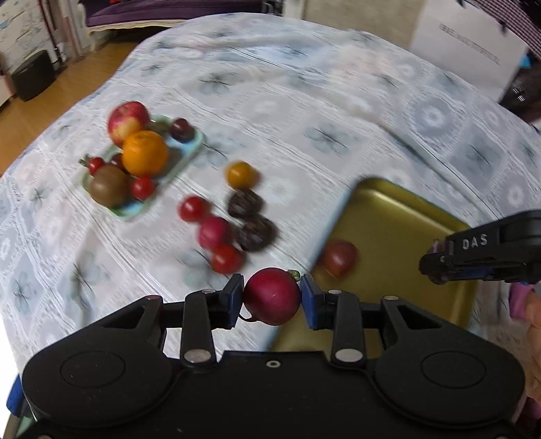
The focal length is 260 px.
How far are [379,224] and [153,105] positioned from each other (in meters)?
0.442

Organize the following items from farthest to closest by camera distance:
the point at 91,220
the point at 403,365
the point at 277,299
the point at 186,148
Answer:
the point at 186,148
the point at 91,220
the point at 277,299
the point at 403,365

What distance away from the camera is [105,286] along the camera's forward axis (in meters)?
0.261

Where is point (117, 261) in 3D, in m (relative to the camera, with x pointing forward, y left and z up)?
(0.276, 0.191, -0.052)

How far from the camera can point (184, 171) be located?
358mm

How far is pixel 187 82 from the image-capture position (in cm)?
43.0

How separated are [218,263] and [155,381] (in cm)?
22.5

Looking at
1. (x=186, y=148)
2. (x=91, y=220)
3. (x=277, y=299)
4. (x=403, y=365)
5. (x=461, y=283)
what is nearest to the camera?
(x=403, y=365)

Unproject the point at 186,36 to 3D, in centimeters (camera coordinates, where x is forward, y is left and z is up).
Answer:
(56.9, 24.4, 52.4)

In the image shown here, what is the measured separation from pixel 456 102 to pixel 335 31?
33.6 centimetres

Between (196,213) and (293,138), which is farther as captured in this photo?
(293,138)

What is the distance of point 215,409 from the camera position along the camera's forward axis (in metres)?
0.042

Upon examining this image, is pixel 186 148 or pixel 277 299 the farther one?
pixel 186 148

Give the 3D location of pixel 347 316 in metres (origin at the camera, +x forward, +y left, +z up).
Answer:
(0.081, -0.026, -0.033)

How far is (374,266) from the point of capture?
291 mm

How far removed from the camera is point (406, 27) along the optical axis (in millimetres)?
482

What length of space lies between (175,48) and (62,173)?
1.588 feet

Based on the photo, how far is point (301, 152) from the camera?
37.0 centimetres

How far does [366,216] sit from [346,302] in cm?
25.5

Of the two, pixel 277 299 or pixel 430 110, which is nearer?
pixel 277 299

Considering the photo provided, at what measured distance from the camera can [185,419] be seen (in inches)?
1.52

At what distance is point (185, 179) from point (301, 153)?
0.174 metres

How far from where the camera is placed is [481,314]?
0.247m
